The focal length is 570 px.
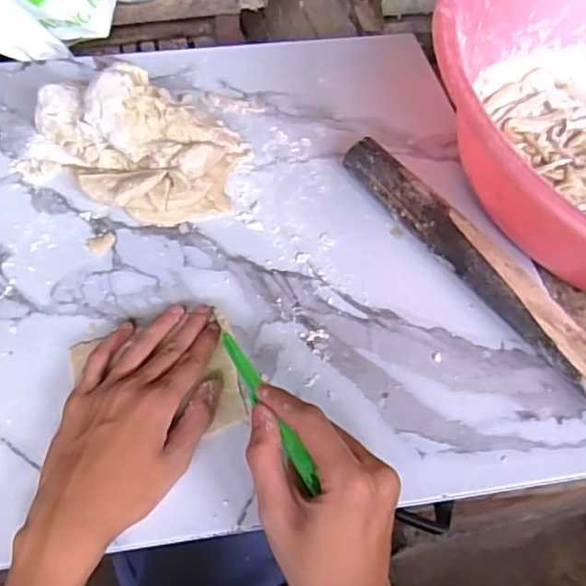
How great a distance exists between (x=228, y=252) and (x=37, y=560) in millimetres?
266

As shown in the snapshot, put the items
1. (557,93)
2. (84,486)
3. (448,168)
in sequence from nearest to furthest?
1. (84,486)
2. (448,168)
3. (557,93)

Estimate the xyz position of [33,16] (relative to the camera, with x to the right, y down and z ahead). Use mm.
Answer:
(-392, -415, 842)

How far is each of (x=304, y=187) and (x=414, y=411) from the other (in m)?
0.222

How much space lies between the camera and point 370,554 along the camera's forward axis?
314mm

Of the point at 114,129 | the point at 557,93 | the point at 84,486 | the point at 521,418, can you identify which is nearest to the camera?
the point at 84,486

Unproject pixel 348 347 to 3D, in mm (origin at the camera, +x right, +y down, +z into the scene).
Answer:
(40, 42, 437)

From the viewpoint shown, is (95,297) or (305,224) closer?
(95,297)

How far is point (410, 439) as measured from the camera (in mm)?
403

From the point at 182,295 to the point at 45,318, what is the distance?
0.106 metres

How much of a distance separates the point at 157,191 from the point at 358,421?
0.798ft

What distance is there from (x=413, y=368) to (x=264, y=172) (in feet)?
0.737

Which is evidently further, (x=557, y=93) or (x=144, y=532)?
(x=557, y=93)

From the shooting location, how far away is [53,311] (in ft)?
1.392

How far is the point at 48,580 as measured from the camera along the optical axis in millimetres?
296

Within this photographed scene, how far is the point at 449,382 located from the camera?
0.428m

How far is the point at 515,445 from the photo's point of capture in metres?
0.411

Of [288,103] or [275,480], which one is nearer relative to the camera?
[275,480]

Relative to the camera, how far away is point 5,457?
361mm

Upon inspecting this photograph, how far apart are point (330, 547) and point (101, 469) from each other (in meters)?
0.137

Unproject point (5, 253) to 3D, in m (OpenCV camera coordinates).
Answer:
(-0.236, -0.033, 0.451)

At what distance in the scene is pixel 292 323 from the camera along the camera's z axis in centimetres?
44.3

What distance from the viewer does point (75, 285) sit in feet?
1.447
